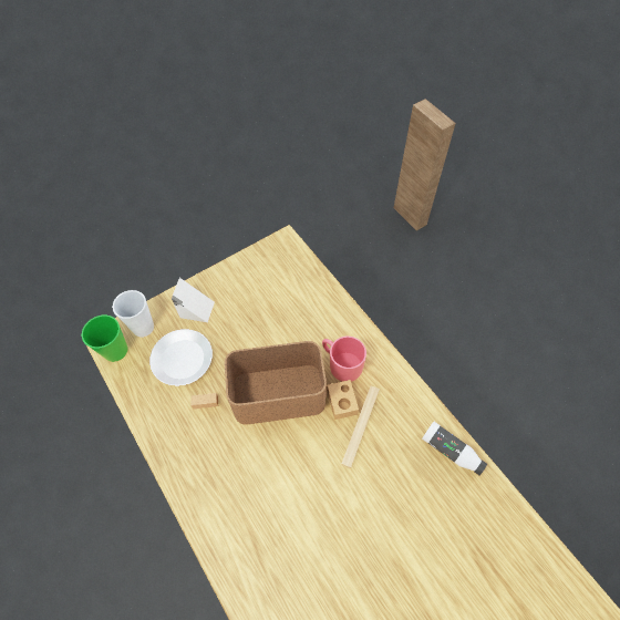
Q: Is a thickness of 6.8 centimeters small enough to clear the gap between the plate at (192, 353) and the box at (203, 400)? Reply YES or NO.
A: NO.
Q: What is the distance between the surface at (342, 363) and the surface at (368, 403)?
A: Around 11.5 centimeters.
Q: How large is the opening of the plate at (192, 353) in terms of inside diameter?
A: Around 14.0 centimeters.
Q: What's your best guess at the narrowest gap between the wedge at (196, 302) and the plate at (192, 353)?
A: Around 3.5 centimeters.
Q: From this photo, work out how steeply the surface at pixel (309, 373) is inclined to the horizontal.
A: Around 0°.
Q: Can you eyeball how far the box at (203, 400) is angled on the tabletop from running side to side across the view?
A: Around 7°.
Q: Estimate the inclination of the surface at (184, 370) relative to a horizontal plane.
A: Around 0°.
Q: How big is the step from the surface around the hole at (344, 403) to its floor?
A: Around 2.4 centimeters.
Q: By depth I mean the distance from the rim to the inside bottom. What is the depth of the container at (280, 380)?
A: Around 11.7 centimeters.
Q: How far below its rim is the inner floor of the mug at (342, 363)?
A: Around 7.6 centimeters.
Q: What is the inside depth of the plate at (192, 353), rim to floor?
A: Around 1.3 centimeters.
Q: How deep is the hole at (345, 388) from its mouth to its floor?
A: Around 2.2 centimeters.
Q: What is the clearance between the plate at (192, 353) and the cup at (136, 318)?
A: Around 3.8 centimeters.
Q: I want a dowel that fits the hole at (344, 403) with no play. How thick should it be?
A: Around 2.6 centimeters.
